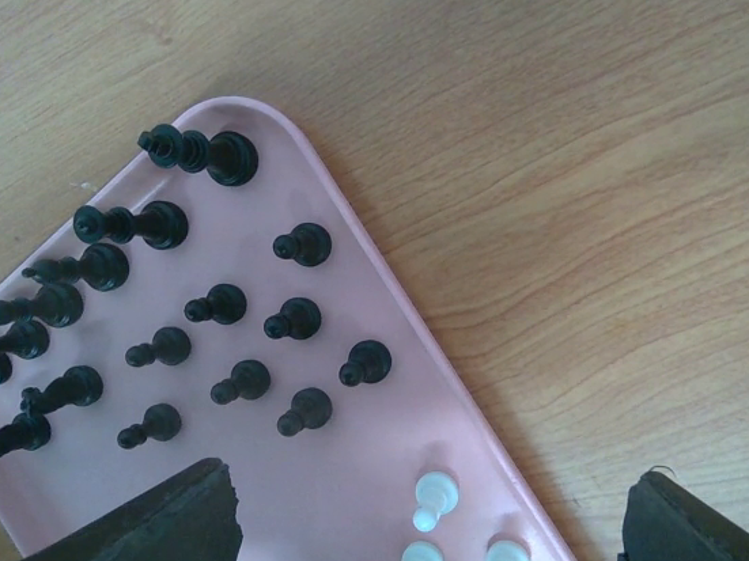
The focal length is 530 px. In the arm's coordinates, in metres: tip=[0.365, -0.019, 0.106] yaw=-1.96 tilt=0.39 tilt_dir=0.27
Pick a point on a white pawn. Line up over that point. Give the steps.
White pawn: pixel (420, 560)
Where the gripper would land: (502, 367)
Offset right in the image ~ -0.027 m
Offset up in the image ~ -0.074 m
Image right, in the arm's axes = (cos(yaw), sin(yaw)) = (cos(-1.96), sin(-1.96)) = (-0.379, -0.925)
Image up, in the arm's axes = (-sin(yaw), cos(yaw)) = (0.925, -0.379)
Move = offset right * image right + offset up * image up = -0.027 * (-0.379, -0.925) + (-0.074) * (0.925, -0.379) = (-0.058, 0.053) m
Goal = tip + move = (0.365, -0.019) + (-0.058, 0.053) = (0.307, 0.034) m
Length of the move = sqrt((-0.058)**2 + 0.053**2) = 0.079 m
Already lined up (within 0.02 m)? 0.079 >= 0.02, so no
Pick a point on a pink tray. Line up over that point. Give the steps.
Pink tray: pixel (326, 505)
Where the gripper would land: (502, 367)
Offset right in the image ~ -0.067 m
Offset up in the image ~ -0.061 m
Image right, in the arm's axes = (cos(yaw), sin(yaw)) = (cos(-1.96), sin(-1.96)) = (-0.379, -0.925)
Image up, in the arm's axes = (-sin(yaw), cos(yaw)) = (0.925, -0.379)
Move = offset right * image right + offset up * image up = -0.067 * (-0.379, -0.925) + (-0.061) * (0.925, -0.379) = (-0.031, 0.085) m
Goal = tip + move = (0.365, -0.019) + (-0.031, 0.085) = (0.334, 0.066) m
Length of the move = sqrt((-0.031)**2 + 0.085**2) = 0.090 m
Already lined up (within 0.02 m)? 0.090 >= 0.02, so no
